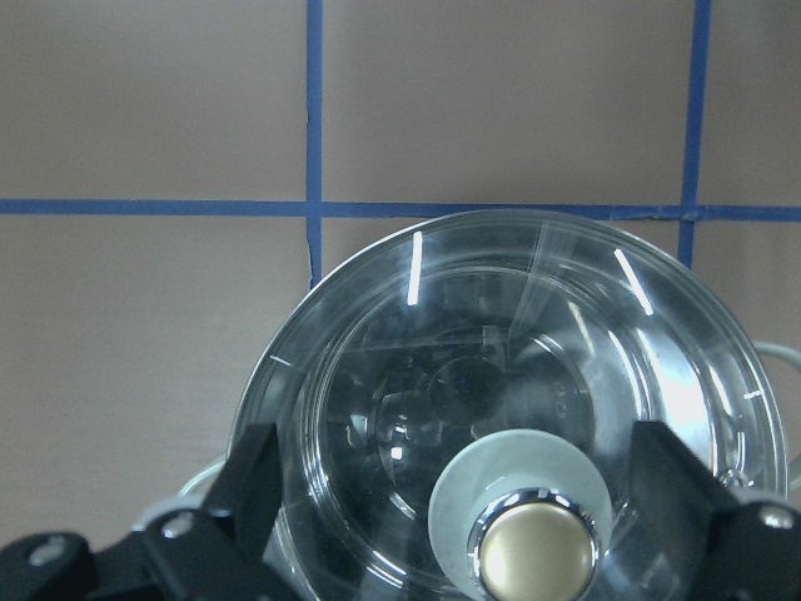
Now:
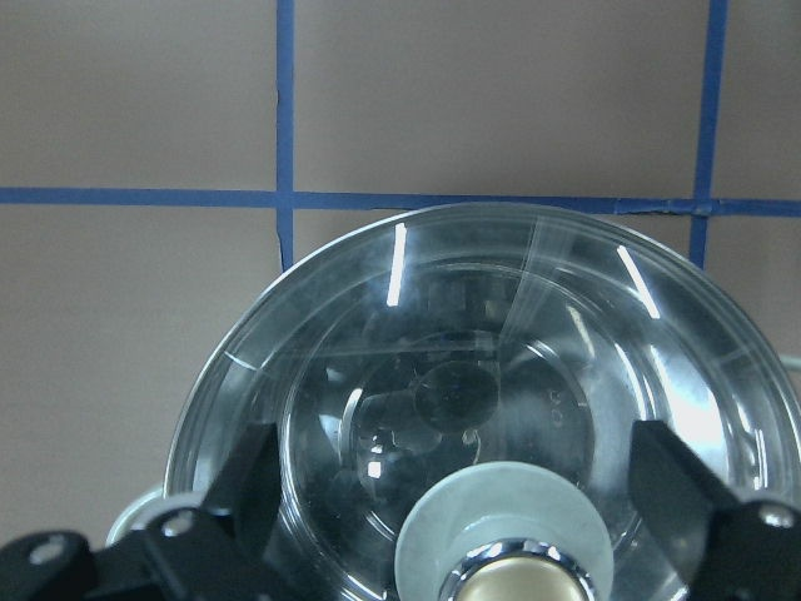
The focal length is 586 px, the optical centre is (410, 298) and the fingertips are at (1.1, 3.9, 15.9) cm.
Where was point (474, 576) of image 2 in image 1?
[495, 523]
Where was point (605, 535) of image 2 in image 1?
[605, 491]
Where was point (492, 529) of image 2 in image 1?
[510, 483]
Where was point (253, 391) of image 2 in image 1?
[295, 386]
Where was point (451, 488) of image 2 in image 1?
[475, 452]
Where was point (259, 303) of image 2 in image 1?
[300, 307]
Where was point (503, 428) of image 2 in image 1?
[513, 415]
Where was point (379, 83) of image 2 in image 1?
[400, 100]
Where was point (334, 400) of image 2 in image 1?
[362, 391]
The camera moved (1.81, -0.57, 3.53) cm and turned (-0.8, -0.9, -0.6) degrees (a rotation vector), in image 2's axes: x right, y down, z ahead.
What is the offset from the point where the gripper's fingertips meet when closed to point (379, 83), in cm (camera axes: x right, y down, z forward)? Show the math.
Match in image 1: (400, 100)
Lens distortion: small
With the camera's turn undone = (400, 100) rotated by (0.8, 0.9, 0.6) degrees = (411, 91)
Disparity in x = 411 - 379 = 32 px
Pixels from centre = 411 - 410 = 1 px
Depth = (focal length * move right - pixels from centre * move ahead) / disparity = (586 * 1.81 - 1 * 3.53) / 32 = (1060.66 - 3.53) / 32 = 1057.13 / 32 = 33.0 cm
Right of the camera = (x - centre x) * depth / focal length = (379 - 410) * 33.0 / 586 = -1.7 cm
Down from the camera = (y - centre y) * depth / focal length = (83 - 298) * 33.0 / 586 = -12.1 cm
From the fingertips = (right, down, depth) - fingertips = (-1.7, -12.1, 33.0) - (1.1, 3.9, 15.9) = (-2.8, -16.0, 17.1) cm
Between the fingers? no
